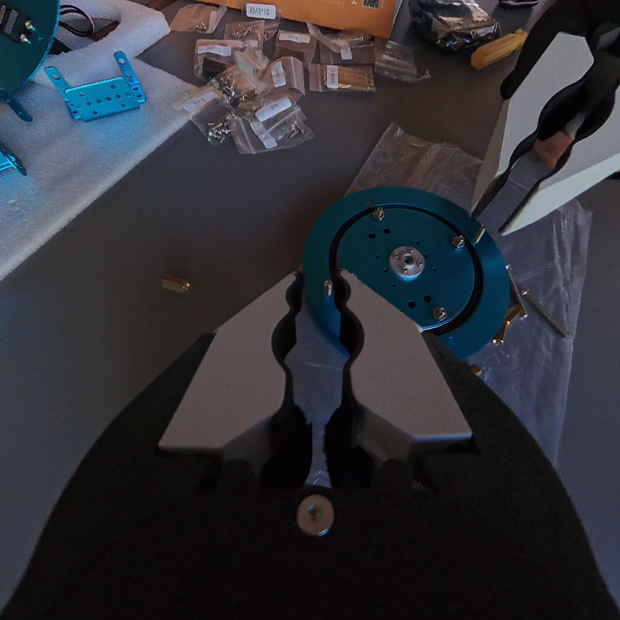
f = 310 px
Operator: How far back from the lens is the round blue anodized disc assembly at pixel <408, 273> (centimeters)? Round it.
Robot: It's 17 cm away.
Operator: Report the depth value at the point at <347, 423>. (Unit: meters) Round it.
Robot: 0.17 m or so.
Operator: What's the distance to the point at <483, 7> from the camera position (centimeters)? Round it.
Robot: That's 33 cm.
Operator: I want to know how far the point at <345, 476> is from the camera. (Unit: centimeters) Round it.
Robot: About 16 cm.
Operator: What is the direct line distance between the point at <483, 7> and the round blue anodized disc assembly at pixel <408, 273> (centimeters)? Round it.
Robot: Close to 39 cm.
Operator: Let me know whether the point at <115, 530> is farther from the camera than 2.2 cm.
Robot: Yes
